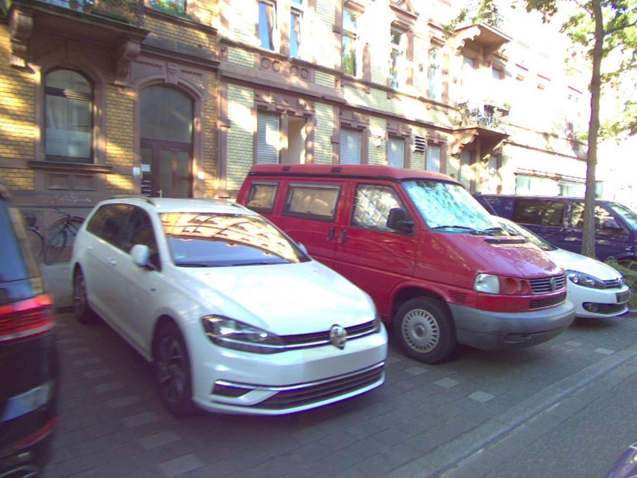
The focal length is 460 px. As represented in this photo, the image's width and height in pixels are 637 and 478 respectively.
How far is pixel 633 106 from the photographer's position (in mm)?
19842

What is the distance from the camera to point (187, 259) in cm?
357

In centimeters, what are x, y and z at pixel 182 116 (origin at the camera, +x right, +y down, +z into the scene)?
(-358, -308, 1158)

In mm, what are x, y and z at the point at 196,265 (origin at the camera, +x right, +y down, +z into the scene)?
(-948, 200, 3491)

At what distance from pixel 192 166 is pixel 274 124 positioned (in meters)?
2.80

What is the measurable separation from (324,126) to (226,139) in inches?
137

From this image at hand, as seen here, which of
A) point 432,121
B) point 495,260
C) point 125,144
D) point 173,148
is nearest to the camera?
point 495,260

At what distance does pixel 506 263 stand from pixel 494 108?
52.6ft

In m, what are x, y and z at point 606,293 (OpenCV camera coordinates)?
(3.76, 0.68, 6.44)

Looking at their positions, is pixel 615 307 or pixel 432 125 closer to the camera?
pixel 615 307

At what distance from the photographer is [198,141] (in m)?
10.9

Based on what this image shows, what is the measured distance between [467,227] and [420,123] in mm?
13021

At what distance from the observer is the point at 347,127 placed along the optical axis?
1467cm

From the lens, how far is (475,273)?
4391 mm

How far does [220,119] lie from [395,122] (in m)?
7.16

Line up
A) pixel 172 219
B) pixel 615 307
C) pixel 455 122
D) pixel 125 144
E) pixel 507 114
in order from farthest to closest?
pixel 507 114, pixel 455 122, pixel 125 144, pixel 615 307, pixel 172 219

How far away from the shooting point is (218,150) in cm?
1108

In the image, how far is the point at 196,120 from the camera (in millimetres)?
10829

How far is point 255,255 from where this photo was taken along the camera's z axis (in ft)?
12.9

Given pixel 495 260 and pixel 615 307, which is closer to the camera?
pixel 495 260

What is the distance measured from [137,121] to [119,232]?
617 centimetres

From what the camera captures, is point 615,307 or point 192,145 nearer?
point 615,307

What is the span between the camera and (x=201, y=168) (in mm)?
10887
